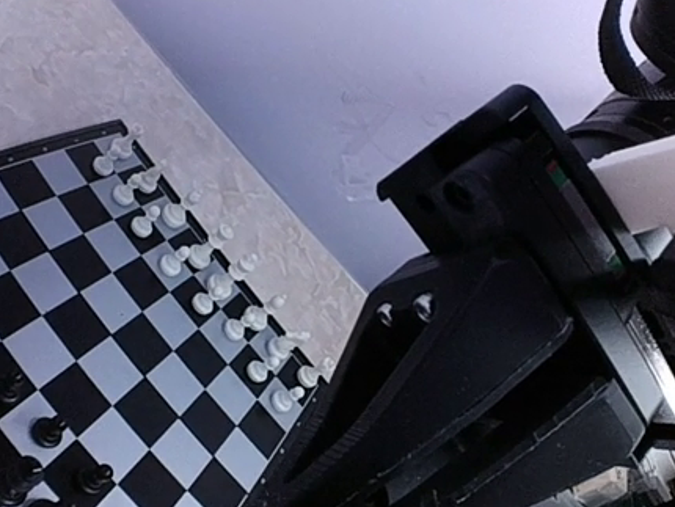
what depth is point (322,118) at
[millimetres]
About 620 mm from the camera.
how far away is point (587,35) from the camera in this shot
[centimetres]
Close to 50.6 cm.
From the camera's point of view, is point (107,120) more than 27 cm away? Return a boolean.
true
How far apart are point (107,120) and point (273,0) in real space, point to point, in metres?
About 0.252 m, straight-line.
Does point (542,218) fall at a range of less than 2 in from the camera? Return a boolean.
false
